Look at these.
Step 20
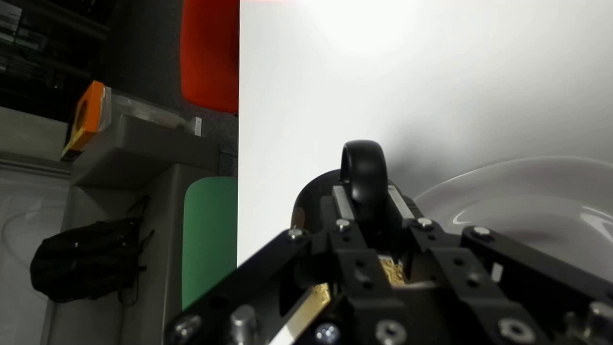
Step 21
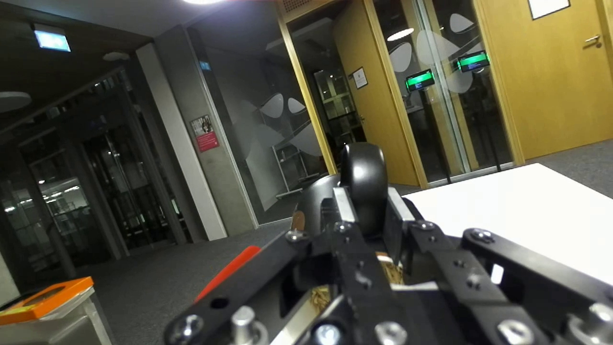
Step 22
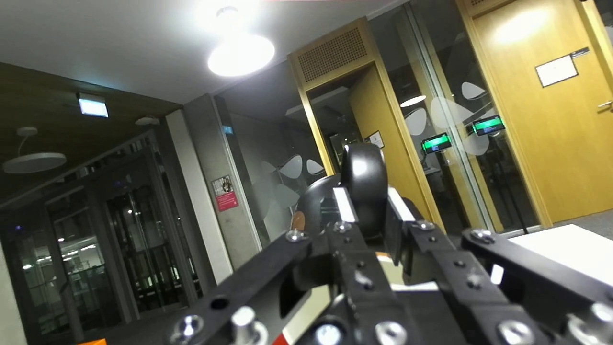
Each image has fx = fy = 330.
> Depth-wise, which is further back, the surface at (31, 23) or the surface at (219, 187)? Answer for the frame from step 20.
The surface at (31, 23)
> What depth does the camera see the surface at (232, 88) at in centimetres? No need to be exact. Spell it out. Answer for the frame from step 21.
Four hundred seventy-eight centimetres
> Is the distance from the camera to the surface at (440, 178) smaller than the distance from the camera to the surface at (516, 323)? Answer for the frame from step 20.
No
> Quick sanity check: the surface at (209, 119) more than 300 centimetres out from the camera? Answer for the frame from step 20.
No
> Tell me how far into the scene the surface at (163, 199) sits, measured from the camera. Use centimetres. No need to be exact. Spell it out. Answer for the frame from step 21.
Four hundred ninety-seven centimetres
